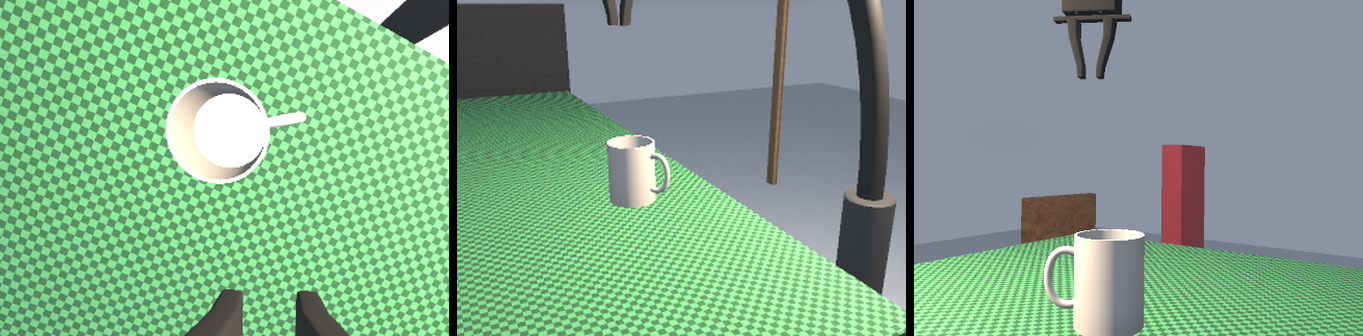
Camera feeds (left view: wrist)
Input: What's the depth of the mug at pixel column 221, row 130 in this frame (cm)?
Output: approximately 44.0 centimetres
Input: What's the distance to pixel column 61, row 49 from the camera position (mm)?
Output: approximately 455 millimetres
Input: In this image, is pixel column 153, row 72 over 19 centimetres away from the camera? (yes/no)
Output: yes
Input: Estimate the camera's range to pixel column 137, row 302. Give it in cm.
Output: approximately 47.5 centimetres
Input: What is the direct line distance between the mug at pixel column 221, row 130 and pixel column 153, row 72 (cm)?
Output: approximately 9.4 centimetres
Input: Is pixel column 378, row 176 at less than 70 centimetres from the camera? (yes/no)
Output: yes
